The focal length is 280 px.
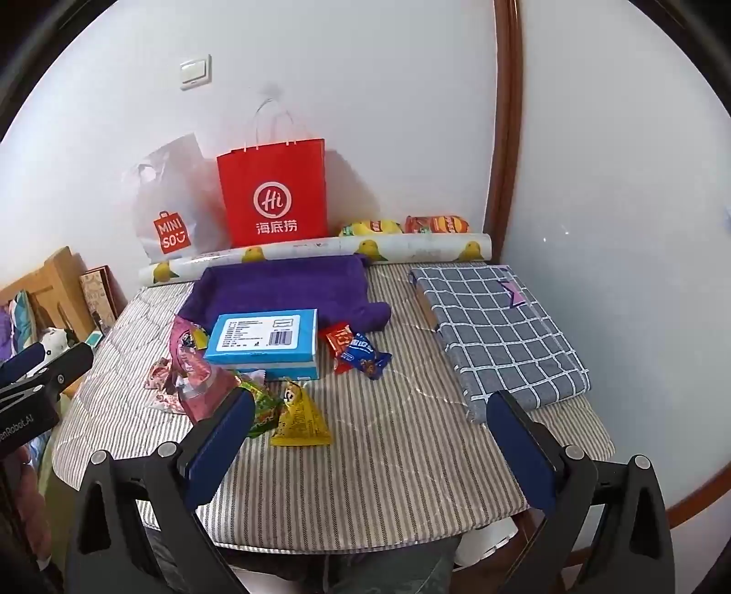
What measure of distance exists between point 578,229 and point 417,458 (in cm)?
53.0

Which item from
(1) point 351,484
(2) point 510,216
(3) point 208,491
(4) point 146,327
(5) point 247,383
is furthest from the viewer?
(2) point 510,216

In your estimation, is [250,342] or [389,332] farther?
[389,332]

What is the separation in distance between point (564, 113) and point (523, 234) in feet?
1.132

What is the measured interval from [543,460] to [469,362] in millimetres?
306

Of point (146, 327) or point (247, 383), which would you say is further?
point (146, 327)

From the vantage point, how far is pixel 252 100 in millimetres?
482

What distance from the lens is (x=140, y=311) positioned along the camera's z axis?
0.475 metres

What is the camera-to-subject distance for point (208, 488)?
6.4 centimetres

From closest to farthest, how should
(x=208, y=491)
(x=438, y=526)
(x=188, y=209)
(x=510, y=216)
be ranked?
1. (x=208, y=491)
2. (x=438, y=526)
3. (x=188, y=209)
4. (x=510, y=216)

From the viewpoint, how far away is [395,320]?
18.84 inches

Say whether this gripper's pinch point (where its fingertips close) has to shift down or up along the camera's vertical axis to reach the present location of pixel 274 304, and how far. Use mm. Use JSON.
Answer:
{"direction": "up", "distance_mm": 49}

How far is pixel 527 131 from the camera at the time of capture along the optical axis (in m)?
0.525

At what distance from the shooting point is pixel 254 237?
0.587m

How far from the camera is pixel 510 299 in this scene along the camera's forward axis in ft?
1.581

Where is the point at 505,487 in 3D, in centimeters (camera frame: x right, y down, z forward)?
(15.3, 20.1, 24.7)

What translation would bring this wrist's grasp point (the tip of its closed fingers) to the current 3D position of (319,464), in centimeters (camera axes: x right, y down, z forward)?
(-5.9, 13.4, 14.8)

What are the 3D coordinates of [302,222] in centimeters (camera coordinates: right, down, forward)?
(-15.1, -19.3, 57.9)

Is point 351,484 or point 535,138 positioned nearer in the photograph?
point 351,484

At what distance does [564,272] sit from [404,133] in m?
0.502

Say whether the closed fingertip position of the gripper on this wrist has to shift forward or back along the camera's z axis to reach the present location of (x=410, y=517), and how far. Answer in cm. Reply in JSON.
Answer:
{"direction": "forward", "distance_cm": 10.1}

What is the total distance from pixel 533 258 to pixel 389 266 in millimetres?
374

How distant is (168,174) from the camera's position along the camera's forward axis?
1.363 ft

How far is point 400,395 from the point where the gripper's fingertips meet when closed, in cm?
24.0

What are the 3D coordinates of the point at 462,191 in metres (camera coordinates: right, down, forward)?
(0.254, -0.333, 0.706)

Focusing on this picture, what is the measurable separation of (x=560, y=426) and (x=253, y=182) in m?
0.691

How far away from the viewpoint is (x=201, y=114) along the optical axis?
46.9 centimetres
